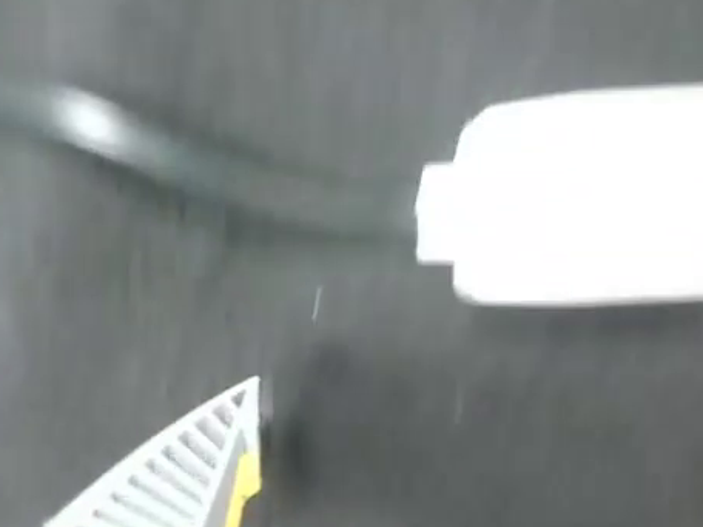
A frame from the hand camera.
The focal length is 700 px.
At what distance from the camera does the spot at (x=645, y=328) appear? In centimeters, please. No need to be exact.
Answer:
15 centimeters
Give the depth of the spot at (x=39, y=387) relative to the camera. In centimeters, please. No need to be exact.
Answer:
13 centimeters
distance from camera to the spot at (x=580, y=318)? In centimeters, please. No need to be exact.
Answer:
14 centimeters
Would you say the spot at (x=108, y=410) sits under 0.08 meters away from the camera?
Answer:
nope
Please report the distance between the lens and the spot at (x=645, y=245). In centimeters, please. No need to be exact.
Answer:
13 centimeters
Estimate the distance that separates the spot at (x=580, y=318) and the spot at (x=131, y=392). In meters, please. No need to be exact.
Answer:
0.09 meters
